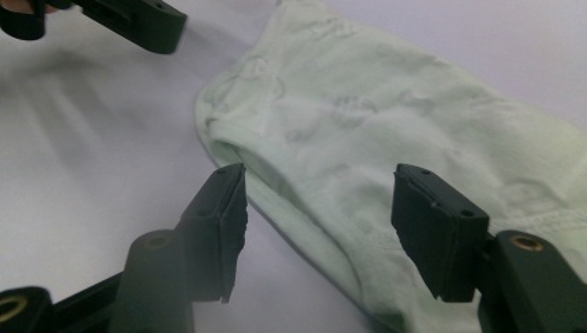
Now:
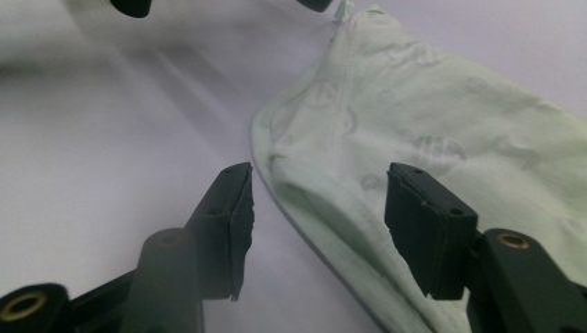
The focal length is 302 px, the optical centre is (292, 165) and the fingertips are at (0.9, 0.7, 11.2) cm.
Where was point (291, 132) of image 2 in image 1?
[227, 102]
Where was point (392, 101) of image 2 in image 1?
[315, 69]
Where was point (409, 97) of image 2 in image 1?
[329, 65]
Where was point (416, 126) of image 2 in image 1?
[335, 89]
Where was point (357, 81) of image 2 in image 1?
[285, 54]
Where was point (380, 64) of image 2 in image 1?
[304, 39]
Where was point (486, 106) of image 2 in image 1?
[393, 66]
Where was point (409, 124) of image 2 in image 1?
[329, 87]
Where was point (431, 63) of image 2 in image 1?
[347, 34]
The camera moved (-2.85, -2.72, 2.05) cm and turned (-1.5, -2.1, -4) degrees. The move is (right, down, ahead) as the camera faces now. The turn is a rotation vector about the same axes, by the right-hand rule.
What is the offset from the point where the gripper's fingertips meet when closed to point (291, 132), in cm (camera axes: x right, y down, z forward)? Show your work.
Match in image 1: (227, 102)
Lens distortion: small
Corrected for the turn = (227, 102) rotated by (1.5, 2.1, 4) degrees = (243, 90)
Disparity in x = 243 − 291 = -48 px
Pixels from centre = 243 − 292 = -49 px
Depth = (focal length × move right − pixels from centre × move ahead) ÷ disparity = (302 × (-2.85) − (-49) × 2.05) ÷ (-48) = (-860.7 − (-100.45)) ÷ (-48) = -760.25 ÷ (-48) = 15.8 cm
Right of the camera = (x − centre x) × depth ÷ focal length = (291 − 292) × 15.8 ÷ 302 = -0.1 cm
Down from the camera = (y − centre y) × depth ÷ focal length = (132 − 165) × 15.8 ÷ 302 = -1.7 cm
Offset = (right, down, depth) − fingertips = (-0.1, -1.7, 15.8) − (0.9, 0.7, 11.2) = (-1.0, -2.4, 4.6) cm
Between the fingers? no
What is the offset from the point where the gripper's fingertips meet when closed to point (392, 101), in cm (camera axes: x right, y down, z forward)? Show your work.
Match in image 1: (315, 69)
Lens distortion: small
Corrected for the turn = (315, 69) rotated by (1.5, 2.1, 4) degrees = (333, 62)
Disparity in x = 333 − 392 = -59 px
Pixels from centre = 333 − 292 = 41 px
Depth = (focal length × move right − pixels from centre × move ahead) ÷ disparity = (302 × (-2.85) − 41 × 2.05) ÷ (-59) = (-860.7 − 84.05) ÷ (-59) = -944.75 ÷ (-59) = 16.0 cm
Right of the camera = (x − centre x) × depth ÷ focal length = (392 − 292) × 16.0 ÷ 302 = 5.3 cm
Down from the camera = (y − centre y) × depth ÷ focal length = (101 − 165) × 16.0 ÷ 302 = -3.4 cm
Offset = (right, down, depth) − fingertips = (5.3, -3.4, 16.0) − (0.9, 0.7, 11.2) = (4.4, -4.1, 4.8) cm
Between the fingers? no
